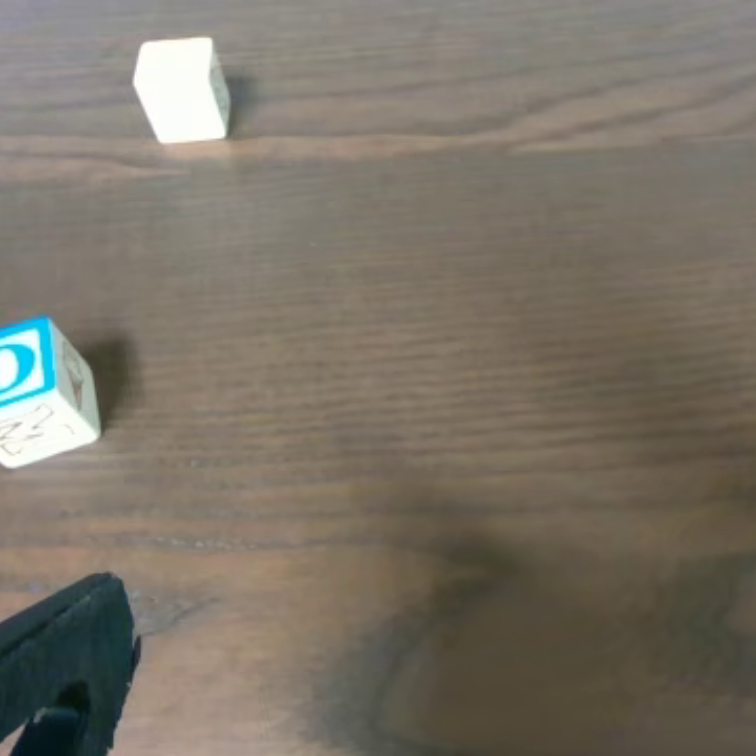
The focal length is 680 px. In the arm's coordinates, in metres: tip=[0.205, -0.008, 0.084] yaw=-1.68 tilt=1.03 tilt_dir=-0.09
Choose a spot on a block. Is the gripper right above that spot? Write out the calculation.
Block: at (24, 410)
Where the gripper would land: (460, 722)
Gap right in the image ≈ -0.126 m
Gap up in the image ≈ 0.075 m
Image right, in the arm's axes = (cos(yaw), sin(yaw)) = (cos(-1.68), sin(-1.68)) = (-0.109, -0.994)
Image up, in the arm's axes = (-sin(yaw), cos(yaw)) = (0.994, -0.109)
Move = gap right × image right + gap up × image up = -0.126 × (-0.109, -0.994) + 0.075 × (0.994, -0.109) = (0.088, 0.117) m
New position = tip + move = (0.205, -0.008) + (0.088, 0.117) = (0.293, 0.109) m
Distance to move = √(0.088² + 0.117²) = 0.146 m
Lined up (within 0.02 m)? 0.146 ≥ 0.02, so no
